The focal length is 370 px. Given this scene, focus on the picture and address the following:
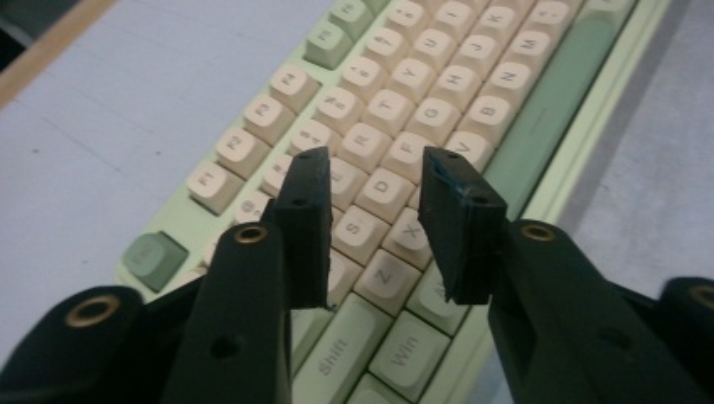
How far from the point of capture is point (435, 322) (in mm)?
118

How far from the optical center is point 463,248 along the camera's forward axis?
80mm

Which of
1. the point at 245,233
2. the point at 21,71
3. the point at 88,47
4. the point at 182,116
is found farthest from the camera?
the point at 21,71

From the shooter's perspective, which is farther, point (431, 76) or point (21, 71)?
point (21, 71)

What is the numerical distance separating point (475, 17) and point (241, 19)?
6.71 inches

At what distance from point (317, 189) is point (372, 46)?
105 millimetres

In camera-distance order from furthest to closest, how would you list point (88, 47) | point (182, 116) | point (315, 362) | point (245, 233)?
point (88, 47), point (182, 116), point (315, 362), point (245, 233)

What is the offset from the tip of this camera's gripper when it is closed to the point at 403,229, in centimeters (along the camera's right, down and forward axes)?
(1.1, 1.4, 2.1)

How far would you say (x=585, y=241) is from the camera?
140mm

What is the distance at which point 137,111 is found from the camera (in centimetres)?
24.2

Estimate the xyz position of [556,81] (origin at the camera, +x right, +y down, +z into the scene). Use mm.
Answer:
(77, -47, 141)

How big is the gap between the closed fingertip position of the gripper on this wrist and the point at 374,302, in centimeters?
4.1

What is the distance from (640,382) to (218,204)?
14.2 centimetres

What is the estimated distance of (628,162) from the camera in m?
0.149

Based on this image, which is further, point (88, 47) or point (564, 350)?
point (88, 47)

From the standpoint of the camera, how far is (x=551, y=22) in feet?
0.499

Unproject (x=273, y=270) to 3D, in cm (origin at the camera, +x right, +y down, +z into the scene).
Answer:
(-1.5, 1.2, 6.7)

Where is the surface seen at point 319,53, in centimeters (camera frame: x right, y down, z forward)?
(-1.8, -7.0, 17.0)

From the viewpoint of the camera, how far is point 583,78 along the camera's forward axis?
0.140 metres

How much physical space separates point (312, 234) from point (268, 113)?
9.6cm

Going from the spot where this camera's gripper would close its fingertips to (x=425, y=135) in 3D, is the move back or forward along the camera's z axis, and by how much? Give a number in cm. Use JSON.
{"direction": "forward", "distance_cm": 3.8}

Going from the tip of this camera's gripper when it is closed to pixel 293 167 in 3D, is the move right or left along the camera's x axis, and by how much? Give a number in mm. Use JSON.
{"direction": "left", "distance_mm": 22}

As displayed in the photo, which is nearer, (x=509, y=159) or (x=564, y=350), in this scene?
(x=564, y=350)

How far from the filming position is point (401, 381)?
109mm

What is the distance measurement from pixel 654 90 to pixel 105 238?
0.925 feet

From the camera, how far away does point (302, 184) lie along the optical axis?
0.289 ft
